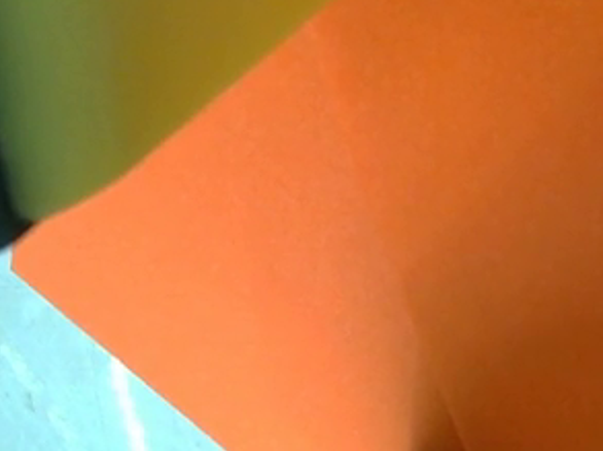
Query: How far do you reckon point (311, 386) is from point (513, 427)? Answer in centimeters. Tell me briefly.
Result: From point (311, 386) to point (513, 427) it is 2.6 cm.
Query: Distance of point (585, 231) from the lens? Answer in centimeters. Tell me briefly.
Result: The z-distance from the camera to point (585, 231) is 6.5 cm.
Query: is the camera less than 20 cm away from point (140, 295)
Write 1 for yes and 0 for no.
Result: 1
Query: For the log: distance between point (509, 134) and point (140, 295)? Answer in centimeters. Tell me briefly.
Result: The straight-line distance between point (509, 134) and point (140, 295) is 5.9 cm.
